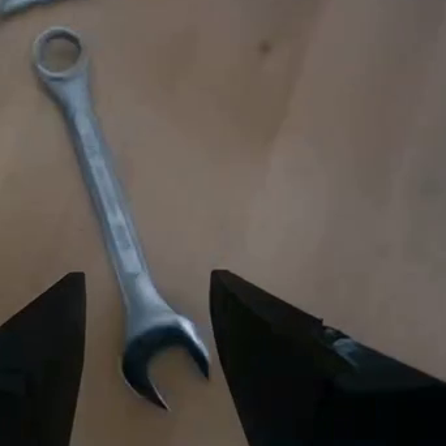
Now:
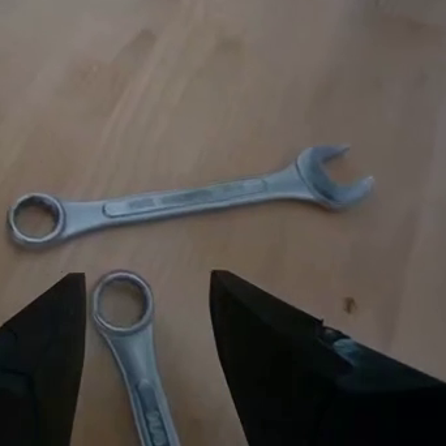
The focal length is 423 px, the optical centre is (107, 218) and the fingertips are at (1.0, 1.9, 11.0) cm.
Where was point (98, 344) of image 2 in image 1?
[41, 94]
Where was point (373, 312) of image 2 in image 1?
[282, 60]
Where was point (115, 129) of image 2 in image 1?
out of view
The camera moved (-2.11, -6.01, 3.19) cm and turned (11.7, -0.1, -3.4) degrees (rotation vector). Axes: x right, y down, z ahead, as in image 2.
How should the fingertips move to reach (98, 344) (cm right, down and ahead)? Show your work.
Same point in image 1: (41, 94)
Lens distortion: small
Corrected for the turn = (41, 94) rotated by (-11.7, 0.1, 3.4) degrees = (49, 180)
Parallax in y = 180 - 344 = -164 px
Pixels from centre = 180 - 218 = -38 px
Depth = (focal length × move down - pixels from centre × move ahead) / parallax = (423 × (-6.01) - (-38) × 3.19) / (-164) = (-2542.23 - (-121.22)) / (-164) = -2421.01 / (-164) = 14.8 cm
Right of the camera = (x - centre x) × depth / focal length = (98 - 107) × 14.8 / 423 = -0.3 cm
Down from the camera = (y - centre y) × depth / focal length = (344 - 218) × 14.8 / 423 = 4.4 cm
Offset = (right, down, depth) - fingertips = (-0.3, 4.4, 14.8) - (1.0, 1.9, 11.0) = (-1.3, 2.5, 3.8) cm
Would closing now pinch that exact spot? no
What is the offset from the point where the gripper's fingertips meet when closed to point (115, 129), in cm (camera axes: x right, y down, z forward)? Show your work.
Same point in image 1: out of view, so can't triangulate
Depth by eye ≈ 18.4 cm
Right of the camera = (x - centre x) × depth / focal length = (115 - 107) × 18.4 / 423 = 0.3 cm
Down from the camera = (y - centre y) × depth / focal length = (129 - 218) × 18.4 / 423 = -3.9 cm
Offset = (right, down, depth) - fingertips = (0.3, -3.9, 18.4) - (1.0, 1.9, 11.0) = (-0.7, -5.8, 7.4) cm
Would closing now pinch that exact spot? no
